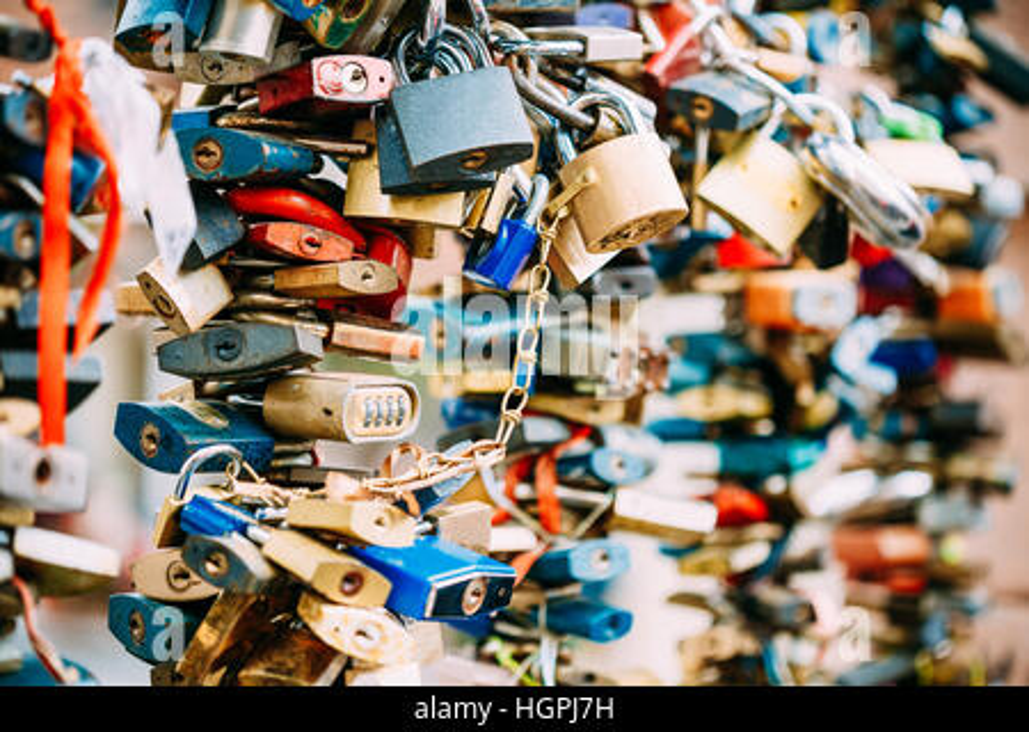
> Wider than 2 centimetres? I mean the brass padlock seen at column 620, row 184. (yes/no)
yes
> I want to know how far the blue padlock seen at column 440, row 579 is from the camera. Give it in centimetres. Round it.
I'd estimate 47 centimetres.
